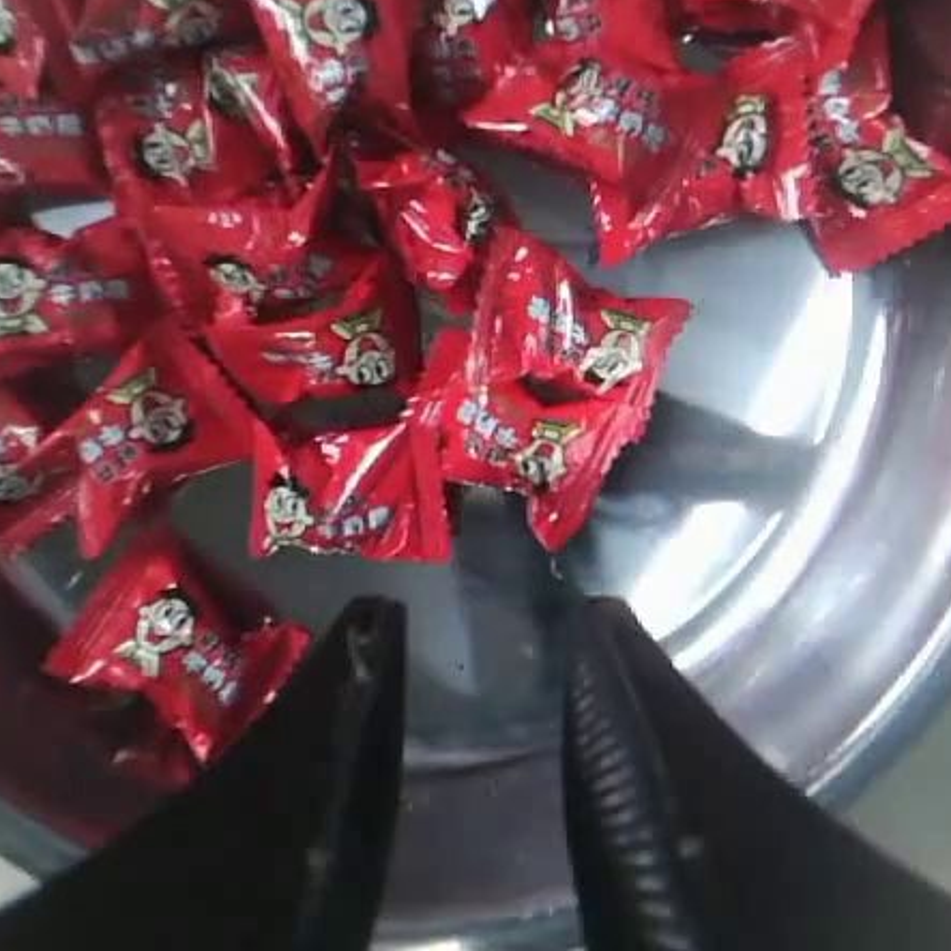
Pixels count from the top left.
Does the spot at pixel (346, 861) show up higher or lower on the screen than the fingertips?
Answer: lower
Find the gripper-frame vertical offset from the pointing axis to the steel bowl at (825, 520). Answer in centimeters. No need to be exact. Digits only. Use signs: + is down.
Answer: 2
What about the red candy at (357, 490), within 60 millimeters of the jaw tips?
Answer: nope
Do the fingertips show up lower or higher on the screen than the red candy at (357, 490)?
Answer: lower
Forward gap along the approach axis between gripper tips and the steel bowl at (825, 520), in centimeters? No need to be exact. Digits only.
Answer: 8
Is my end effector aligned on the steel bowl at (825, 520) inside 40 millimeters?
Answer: nope
